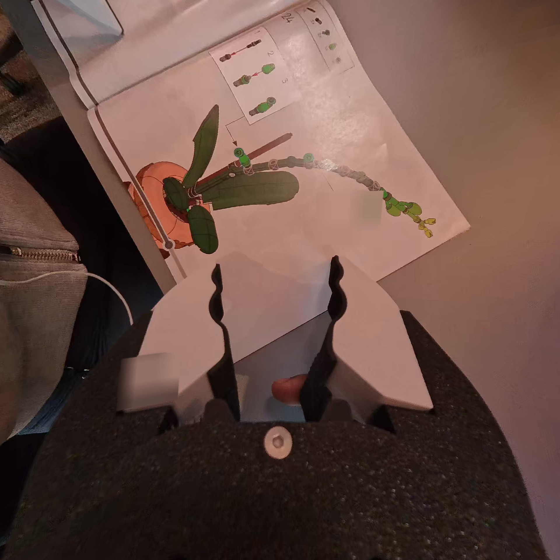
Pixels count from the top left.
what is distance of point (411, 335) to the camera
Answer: 3 inches
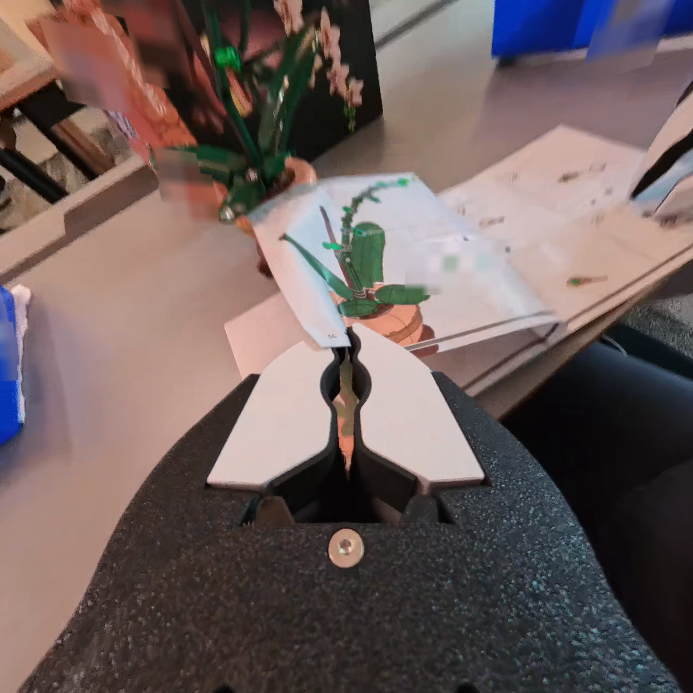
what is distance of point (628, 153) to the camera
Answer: 10 inches
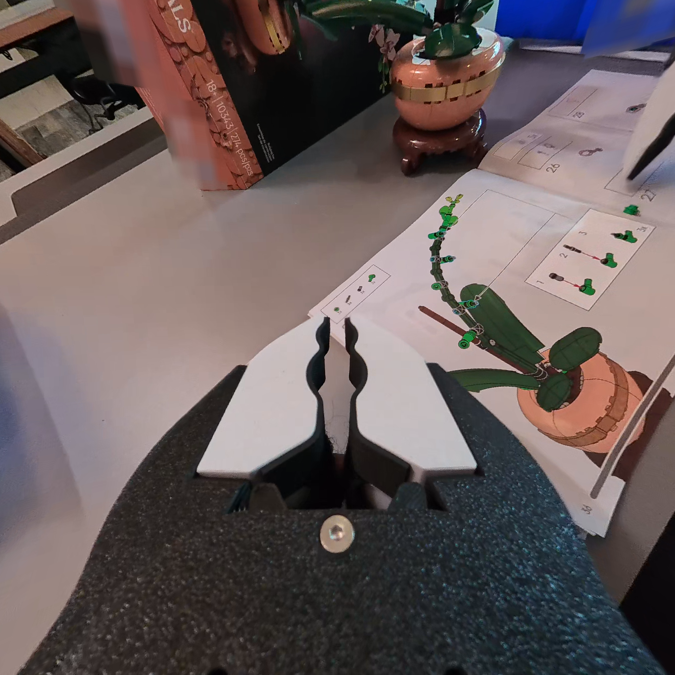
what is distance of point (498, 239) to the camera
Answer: 8 inches
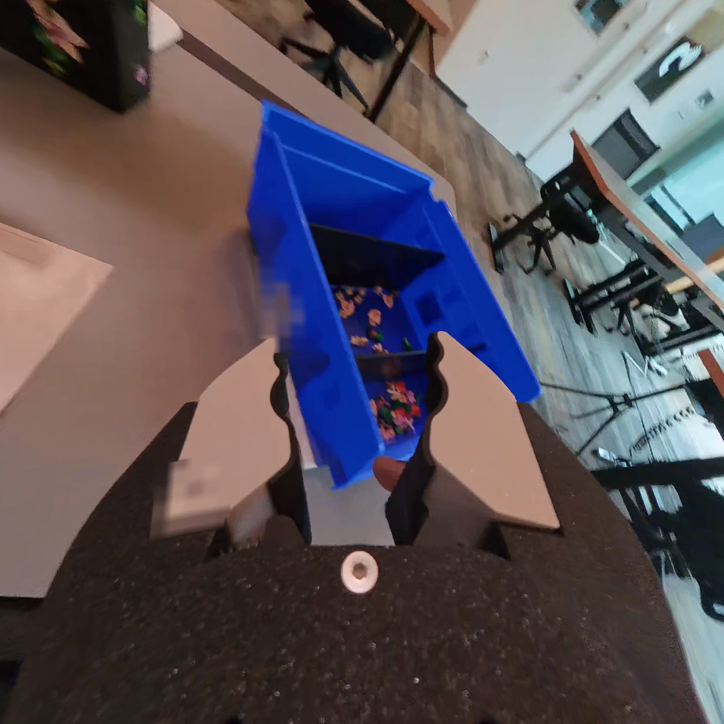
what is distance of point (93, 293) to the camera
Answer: 9 inches
